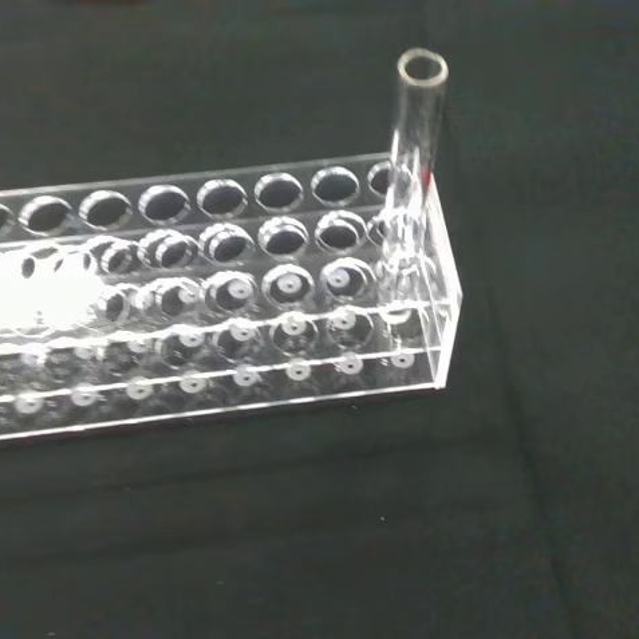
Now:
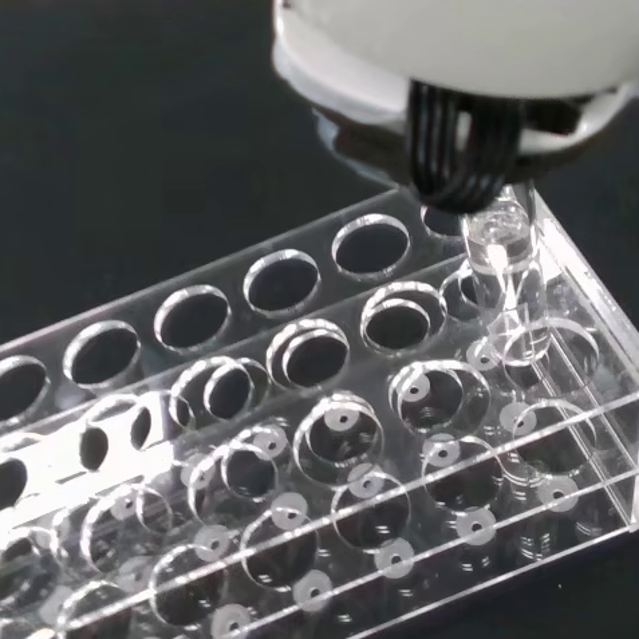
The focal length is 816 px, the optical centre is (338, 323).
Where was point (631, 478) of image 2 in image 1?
[439, 351]
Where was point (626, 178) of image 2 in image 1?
[515, 177]
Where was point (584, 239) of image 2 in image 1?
[474, 210]
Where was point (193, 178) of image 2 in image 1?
[225, 89]
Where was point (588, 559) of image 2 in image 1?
[406, 394]
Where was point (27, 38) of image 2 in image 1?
out of view
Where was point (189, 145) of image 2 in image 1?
[228, 62]
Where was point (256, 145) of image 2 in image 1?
[276, 77]
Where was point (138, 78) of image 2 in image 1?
out of view
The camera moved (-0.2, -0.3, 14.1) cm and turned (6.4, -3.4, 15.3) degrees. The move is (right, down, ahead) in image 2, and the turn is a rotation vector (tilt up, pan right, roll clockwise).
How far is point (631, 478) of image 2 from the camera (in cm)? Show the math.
Same point in image 1: (439, 351)
Lens distortion: small
Corrected for the turn = (439, 351) rotated by (-6.4, 3.4, -15.3) degrees = (505, 408)
Disparity in x = 505 - 631 = -126 px
Pixels from centre = 505 - 338 = 167 px
Depth = (focal length * move right - pixels from centre * move ahead) / disparity = (816 * (-0.2) - 167 * 14.1) / (-126) = (-163.2 - 2354.7) / (-126) = -2517.9 / (-126) = 20.0 cm
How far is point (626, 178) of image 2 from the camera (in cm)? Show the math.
Same point in image 1: (515, 177)
Lens distortion: small
Corrected for the turn = (515, 177) rotated by (-6.4, 3.4, -15.3) degrees = (530, 220)
Disparity in x = 530 - 626 = -96 px
Pixels from centre = 530 - 338 = 192 px
Depth = (focal length * move right - pixels from centre * move ahead) / disparity = (816 * (-0.2) - 192 * 14.1) / (-96) = (-163.2 - 2707.2) / (-96) = -2870.4 / (-96) = 29.9 cm
